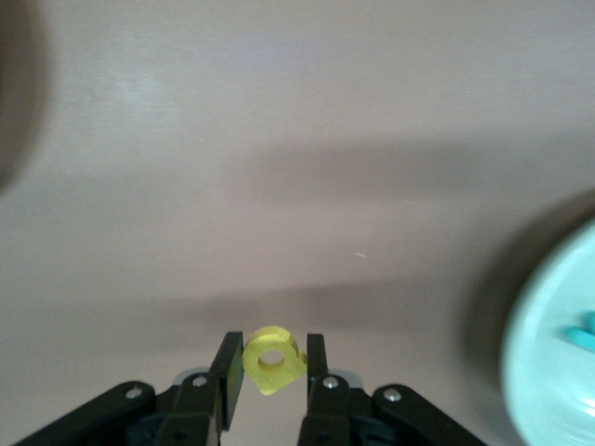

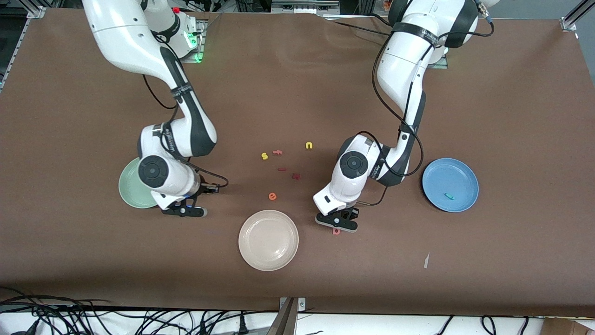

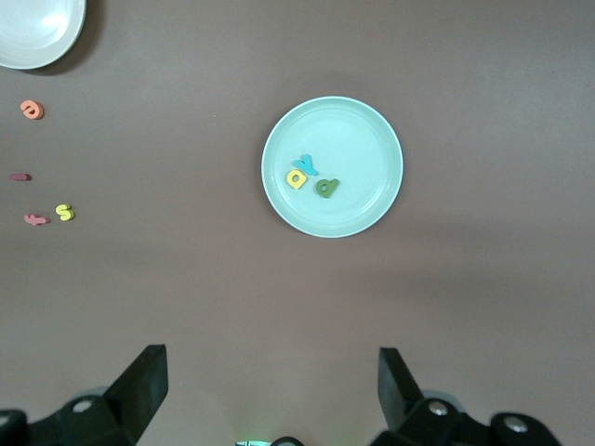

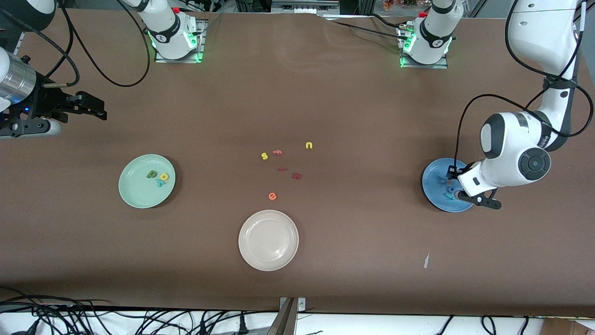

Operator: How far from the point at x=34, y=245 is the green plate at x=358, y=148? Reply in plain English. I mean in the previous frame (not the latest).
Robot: The distance is about 21.2 inches.
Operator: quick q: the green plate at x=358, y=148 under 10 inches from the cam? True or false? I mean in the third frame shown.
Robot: false
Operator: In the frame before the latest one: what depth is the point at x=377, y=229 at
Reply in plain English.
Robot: The depth is 21.7 inches.
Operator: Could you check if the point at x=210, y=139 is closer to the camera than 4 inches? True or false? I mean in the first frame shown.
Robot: false
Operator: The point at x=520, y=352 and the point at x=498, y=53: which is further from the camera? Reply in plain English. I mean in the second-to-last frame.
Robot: The point at x=520, y=352 is further.
